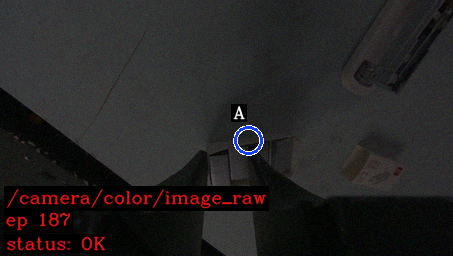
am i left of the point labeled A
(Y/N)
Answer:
Y
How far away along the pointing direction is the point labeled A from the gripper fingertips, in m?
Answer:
0.009
